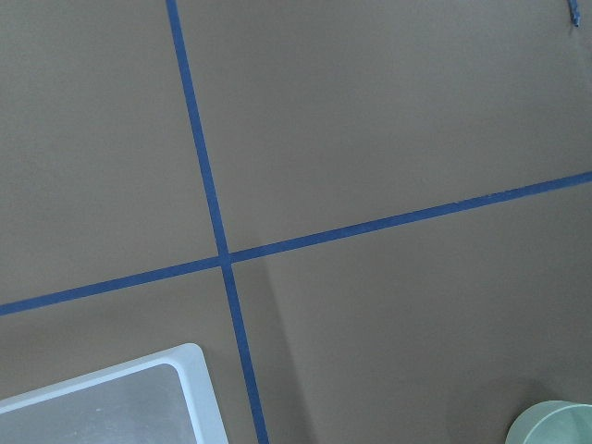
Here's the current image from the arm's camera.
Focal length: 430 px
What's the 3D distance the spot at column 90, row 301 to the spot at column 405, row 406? roughly 313 millimeters
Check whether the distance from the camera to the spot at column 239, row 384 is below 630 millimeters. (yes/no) yes
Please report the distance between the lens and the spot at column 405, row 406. roughly 404 millimeters
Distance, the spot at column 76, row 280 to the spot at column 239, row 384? roughly 182 millimeters
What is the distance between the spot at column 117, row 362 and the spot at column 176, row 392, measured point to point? roughly 62 millimeters
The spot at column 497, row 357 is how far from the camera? roughly 409 millimeters
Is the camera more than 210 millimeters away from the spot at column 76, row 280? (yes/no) yes
